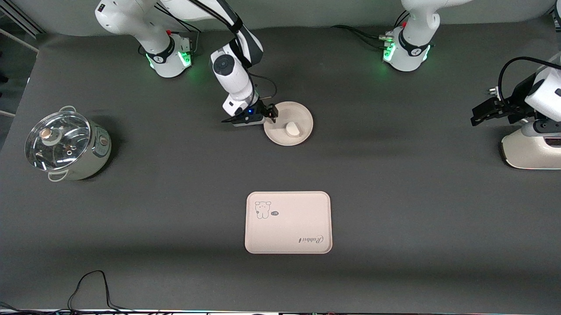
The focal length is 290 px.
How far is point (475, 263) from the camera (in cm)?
94.9
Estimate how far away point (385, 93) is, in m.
1.19
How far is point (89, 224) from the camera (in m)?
1.06
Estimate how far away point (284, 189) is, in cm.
107.0
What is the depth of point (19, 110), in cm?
125.3
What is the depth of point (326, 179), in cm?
107.5
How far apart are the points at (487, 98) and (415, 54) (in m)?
0.35
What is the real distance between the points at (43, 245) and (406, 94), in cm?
151.0
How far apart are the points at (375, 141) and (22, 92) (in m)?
1.59
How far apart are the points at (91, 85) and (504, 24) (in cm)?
187.4
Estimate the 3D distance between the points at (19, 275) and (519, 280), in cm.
170.0
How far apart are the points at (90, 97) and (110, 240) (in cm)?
64.2
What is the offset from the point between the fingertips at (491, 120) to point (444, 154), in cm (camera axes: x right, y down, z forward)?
12.1, 7.6, 40.6
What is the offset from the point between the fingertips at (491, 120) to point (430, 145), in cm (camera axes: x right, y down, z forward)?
7.7, 4.0, 42.2
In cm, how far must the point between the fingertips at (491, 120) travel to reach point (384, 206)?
45.6
